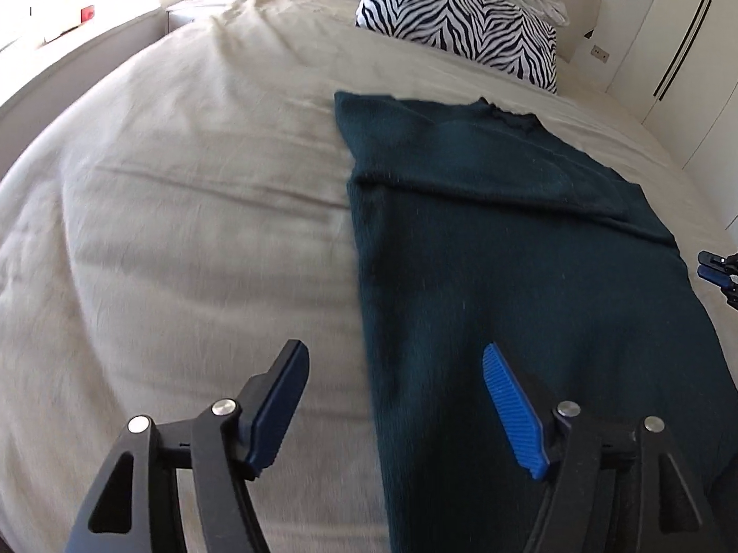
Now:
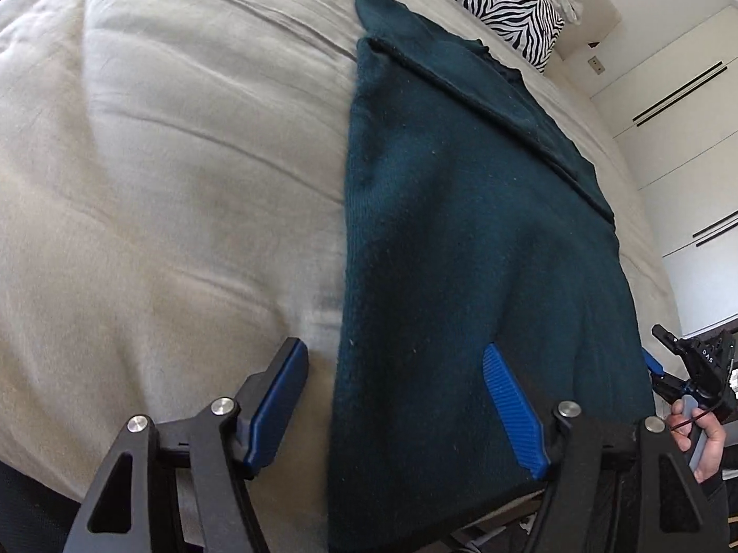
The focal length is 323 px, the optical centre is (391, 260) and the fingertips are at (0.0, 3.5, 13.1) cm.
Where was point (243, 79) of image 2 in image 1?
[232, 306]
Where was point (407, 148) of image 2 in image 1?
[431, 319]
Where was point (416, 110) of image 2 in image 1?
[434, 251]
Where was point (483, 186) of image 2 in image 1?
[528, 312]
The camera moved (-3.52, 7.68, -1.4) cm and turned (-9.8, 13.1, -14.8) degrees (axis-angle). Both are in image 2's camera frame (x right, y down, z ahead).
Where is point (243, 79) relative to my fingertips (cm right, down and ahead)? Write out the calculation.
Match in image 1: (232, 306)
Lens distortion: too large to triangulate
Estimated depth ≈ 15.0 cm
Right of the camera ≈ -8.6 cm
Down from the camera ≈ -10.5 cm
From the fingertips = (right, down, depth) - fingertips = (-8.6, -10.5, 15.0) - (0.0, 3.5, 13.1) = (-8.6, -14.0, 1.9) cm
Between the fingers? no
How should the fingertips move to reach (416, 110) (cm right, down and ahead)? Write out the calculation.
Match in image 1: (434, 251)
Lens distortion: too large to triangulate
Estimated depth ≈ 23.3 cm
Right of the camera ≈ 2.0 cm
Down from the camera ≈ -11.8 cm
From the fingertips = (right, down, depth) - fingertips = (2.0, -11.8, 23.3) - (0.0, 3.5, 13.1) = (2.0, -15.3, 10.2) cm
Between the fingers? no
